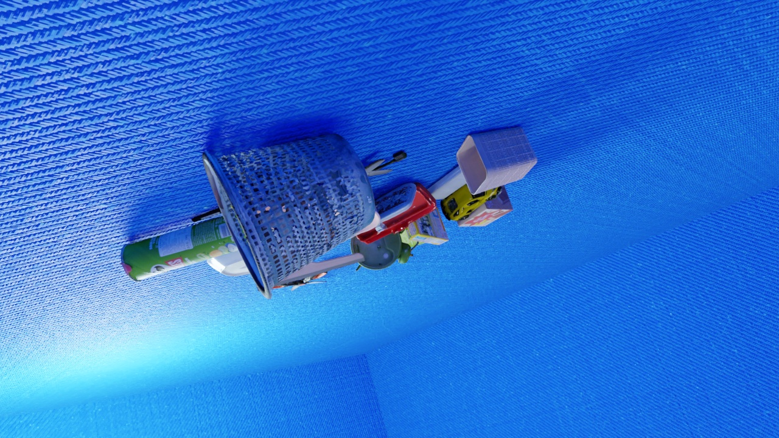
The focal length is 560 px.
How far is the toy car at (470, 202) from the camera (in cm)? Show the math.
Opposite edges: (452, 220), (500, 187)
Physical size across the view ~ 12.5 cm
Size in pixels = sqrt((500 - 452)**2 + (220 - 187)**2) = 58 px
Depth = focal length * physical size / size in pixels = 560 * 12.5 / 58 = 120.7 cm
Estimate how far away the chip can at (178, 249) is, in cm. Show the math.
Opposite edges: (122, 265), (230, 233)
Physical size across the view ~ 20.2 cm
Size in pixels = sqrt((230 - 122)**2 + (265 - 233)**2) = 113 px
Depth = focal length * physical size / size in pixels = 560 * 20.2 / 113 = 100.1 cm
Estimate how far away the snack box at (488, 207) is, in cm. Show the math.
Opposite edges: (459, 226), (506, 190)
Physical size across the view ~ 13.3 cm
Size in pixels = sqrt((506 - 459)**2 + (226 - 190)**2) = 59 px
Depth = focal length * physical size / size in pixels = 560 * 13.3 / 59 = 126.2 cm
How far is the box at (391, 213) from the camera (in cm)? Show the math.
Opposite edges: (356, 236), (427, 190)
Physical size across the view ~ 17.6 cm
Size in pixels = sqrt((427 - 356)**2 + (236 - 190)**2) = 85 px
Depth = focal length * physical size / size in pixels = 560 * 17.6 / 85 = 116.0 cm
